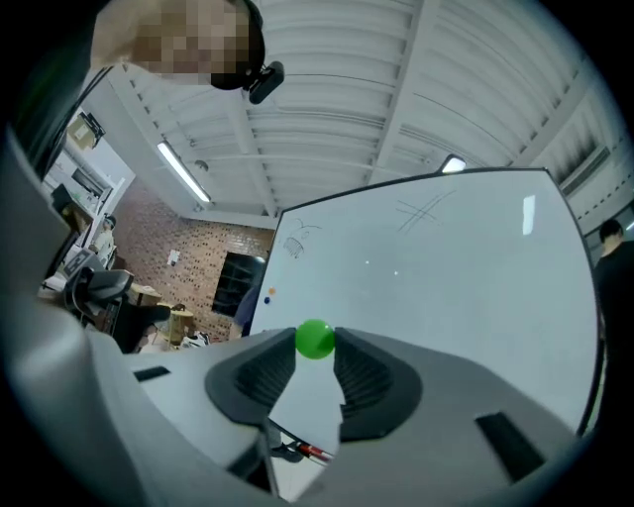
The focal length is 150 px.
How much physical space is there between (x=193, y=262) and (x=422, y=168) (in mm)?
3938

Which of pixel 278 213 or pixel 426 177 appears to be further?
pixel 278 213

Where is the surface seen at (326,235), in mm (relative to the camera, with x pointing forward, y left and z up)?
(540, -35, 60)

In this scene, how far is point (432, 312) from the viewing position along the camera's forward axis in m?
0.279

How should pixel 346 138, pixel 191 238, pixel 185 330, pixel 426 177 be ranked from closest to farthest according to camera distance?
pixel 426 177 → pixel 346 138 → pixel 185 330 → pixel 191 238

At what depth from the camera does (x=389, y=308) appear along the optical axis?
335 mm

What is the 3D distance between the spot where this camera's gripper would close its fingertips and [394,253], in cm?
35.6

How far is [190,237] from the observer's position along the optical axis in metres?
2.594

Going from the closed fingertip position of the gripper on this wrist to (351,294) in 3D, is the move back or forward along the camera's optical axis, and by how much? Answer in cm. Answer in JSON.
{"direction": "forward", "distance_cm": 29.7}

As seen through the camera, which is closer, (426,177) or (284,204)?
(426,177)

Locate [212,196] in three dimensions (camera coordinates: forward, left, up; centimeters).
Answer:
(262.9, 215.5, 113.9)

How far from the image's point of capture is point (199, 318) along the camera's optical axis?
2057 mm

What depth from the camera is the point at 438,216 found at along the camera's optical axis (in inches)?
13.73

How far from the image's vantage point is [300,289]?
503 millimetres

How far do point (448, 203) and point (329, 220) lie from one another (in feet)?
1.318

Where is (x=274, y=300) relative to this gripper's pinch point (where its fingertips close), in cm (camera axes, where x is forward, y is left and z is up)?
(44.2, 15.4, -13.6)

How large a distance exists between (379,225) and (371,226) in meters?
0.025

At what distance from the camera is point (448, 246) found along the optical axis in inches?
12.22

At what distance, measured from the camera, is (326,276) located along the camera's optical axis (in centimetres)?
47.0

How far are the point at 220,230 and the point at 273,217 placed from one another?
3.686ft

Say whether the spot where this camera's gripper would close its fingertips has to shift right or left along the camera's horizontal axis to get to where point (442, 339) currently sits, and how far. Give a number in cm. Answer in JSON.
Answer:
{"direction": "right", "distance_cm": 28.3}

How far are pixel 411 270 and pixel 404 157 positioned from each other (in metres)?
1.684

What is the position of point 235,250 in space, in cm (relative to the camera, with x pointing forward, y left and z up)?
(247.0, 144.8, 2.6)

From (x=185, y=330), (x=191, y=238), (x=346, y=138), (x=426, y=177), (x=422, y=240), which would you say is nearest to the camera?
(x=422, y=240)

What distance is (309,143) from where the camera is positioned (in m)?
1.457

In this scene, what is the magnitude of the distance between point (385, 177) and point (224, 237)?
281.2 cm

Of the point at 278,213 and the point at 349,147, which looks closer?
the point at 349,147
